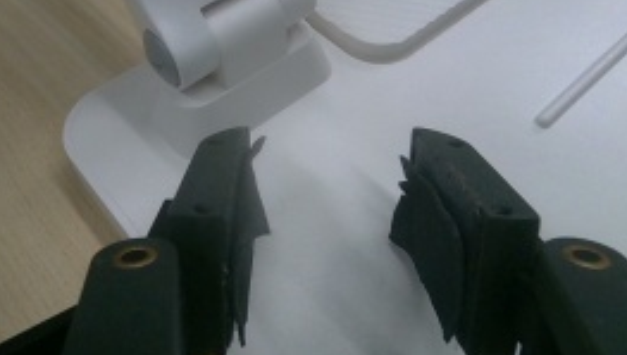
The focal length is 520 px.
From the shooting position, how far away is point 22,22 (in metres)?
0.17

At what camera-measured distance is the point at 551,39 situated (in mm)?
146

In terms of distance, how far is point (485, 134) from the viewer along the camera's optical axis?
0.13 m

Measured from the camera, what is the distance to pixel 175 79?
10.7 cm

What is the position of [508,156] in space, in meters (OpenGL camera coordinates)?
(0.046, 0.005, -0.125)

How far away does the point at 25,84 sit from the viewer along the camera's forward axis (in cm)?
15.5

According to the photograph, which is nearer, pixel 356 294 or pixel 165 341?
pixel 165 341

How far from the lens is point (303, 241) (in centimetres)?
11.0

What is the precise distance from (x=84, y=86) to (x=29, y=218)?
1.83 inches

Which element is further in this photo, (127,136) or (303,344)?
(127,136)

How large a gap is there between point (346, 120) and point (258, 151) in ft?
0.08

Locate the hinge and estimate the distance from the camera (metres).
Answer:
(220,32), 0.106 metres

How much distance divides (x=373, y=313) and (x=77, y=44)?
13.1 centimetres

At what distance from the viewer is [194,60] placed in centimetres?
10.4

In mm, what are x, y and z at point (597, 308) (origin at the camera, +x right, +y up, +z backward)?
(30, -14, -57)

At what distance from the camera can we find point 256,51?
11.4 cm

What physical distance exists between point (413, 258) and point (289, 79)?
5.3cm

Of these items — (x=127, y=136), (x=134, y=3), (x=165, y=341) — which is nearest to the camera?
(x=165, y=341)
